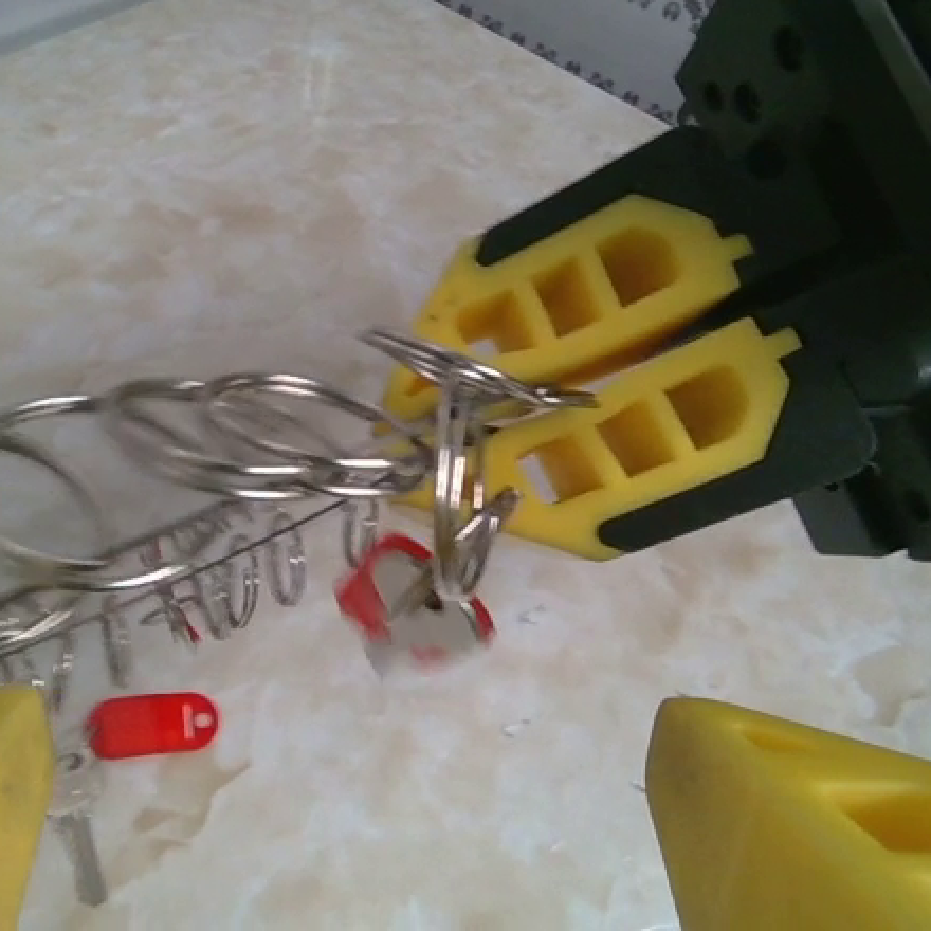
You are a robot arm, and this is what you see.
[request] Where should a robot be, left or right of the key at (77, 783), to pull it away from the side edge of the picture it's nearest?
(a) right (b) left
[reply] (a)
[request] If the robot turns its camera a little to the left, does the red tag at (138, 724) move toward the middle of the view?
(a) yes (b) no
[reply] (a)
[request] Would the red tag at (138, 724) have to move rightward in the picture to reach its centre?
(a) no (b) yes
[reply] (b)
